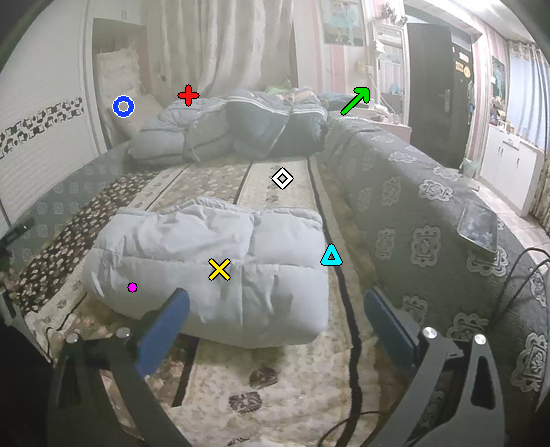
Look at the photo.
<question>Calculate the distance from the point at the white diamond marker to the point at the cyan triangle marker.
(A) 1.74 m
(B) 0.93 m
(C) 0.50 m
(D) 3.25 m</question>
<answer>(C)</answer>
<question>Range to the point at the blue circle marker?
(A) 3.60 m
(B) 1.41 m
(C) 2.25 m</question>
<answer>(B)</answer>
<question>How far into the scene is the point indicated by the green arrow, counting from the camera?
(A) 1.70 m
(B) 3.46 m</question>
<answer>(A)</answer>
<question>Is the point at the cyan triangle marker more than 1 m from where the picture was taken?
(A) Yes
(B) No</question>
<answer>(B)</answer>
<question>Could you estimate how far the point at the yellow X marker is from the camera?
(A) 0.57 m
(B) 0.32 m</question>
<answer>(B)</answer>
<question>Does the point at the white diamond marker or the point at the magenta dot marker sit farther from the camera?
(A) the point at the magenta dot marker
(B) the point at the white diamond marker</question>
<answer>(B)</answer>
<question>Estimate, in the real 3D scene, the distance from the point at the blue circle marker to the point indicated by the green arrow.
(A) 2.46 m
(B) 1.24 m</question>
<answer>(A)</answer>
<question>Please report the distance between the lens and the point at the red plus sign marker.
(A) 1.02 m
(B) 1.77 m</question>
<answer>(B)</answer>
